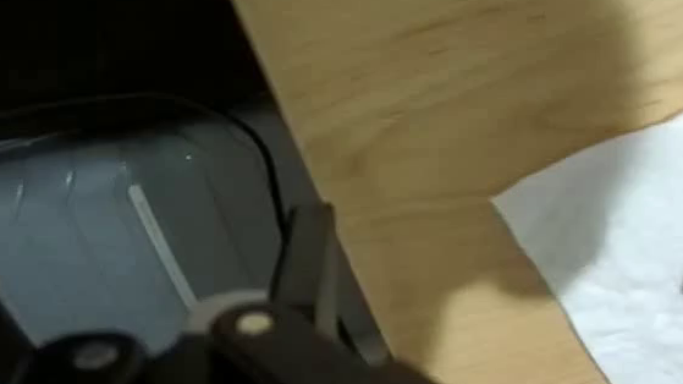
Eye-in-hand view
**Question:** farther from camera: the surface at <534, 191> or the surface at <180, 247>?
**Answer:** the surface at <180, 247>

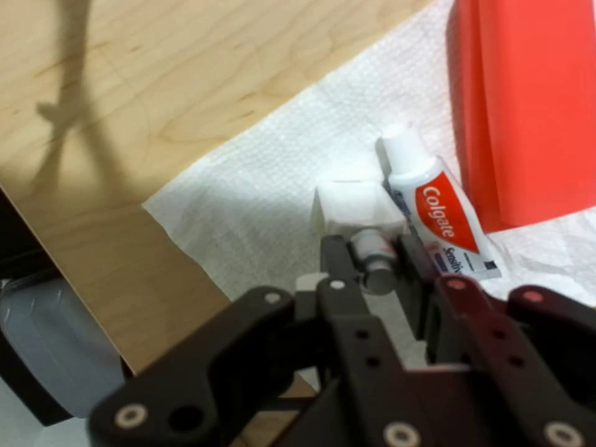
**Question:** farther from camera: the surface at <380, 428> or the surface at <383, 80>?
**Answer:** the surface at <383, 80>

